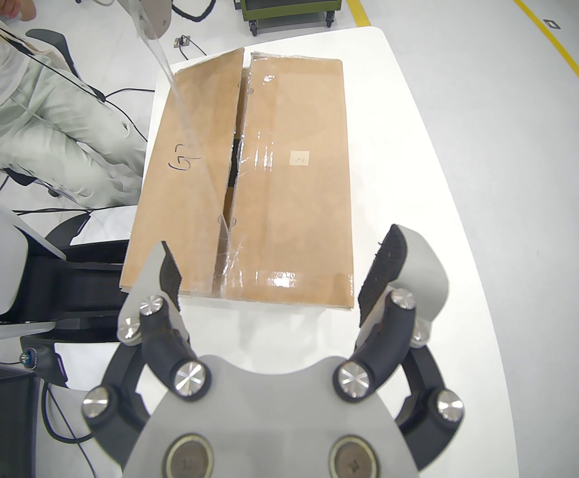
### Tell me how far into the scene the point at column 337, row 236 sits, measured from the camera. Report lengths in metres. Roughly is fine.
approx. 0.21 metres

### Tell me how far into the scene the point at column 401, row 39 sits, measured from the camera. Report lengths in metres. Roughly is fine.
approx. 1.27 metres

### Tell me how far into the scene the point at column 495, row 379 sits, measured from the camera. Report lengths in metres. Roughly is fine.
approx. 0.28 metres

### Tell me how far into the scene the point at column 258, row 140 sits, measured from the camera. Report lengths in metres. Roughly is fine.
approx. 0.24 metres

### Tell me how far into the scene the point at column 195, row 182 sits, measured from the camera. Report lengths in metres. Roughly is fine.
approx. 0.24 metres

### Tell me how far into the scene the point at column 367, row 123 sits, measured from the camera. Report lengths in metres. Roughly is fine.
approx. 0.41 metres

